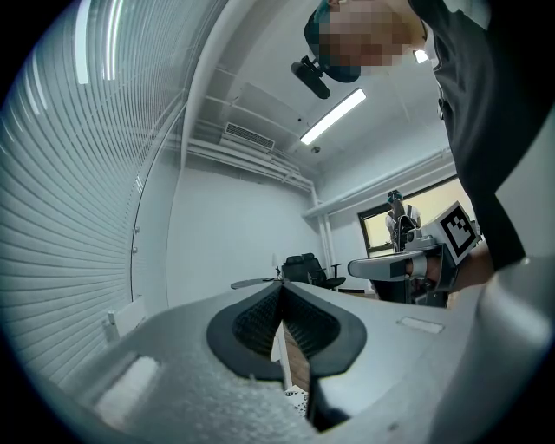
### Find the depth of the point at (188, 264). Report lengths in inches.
Roughly 61.5 inches.

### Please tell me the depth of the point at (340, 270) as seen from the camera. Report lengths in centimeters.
The camera is 292.0 centimeters from the point at (340, 270).

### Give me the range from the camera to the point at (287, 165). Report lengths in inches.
I'd say 112.9 inches.

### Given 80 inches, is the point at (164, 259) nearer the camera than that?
Yes

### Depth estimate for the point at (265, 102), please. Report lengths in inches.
That's 72.5 inches.

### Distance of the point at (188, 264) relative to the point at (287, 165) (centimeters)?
I'd say 269.9 centimeters.

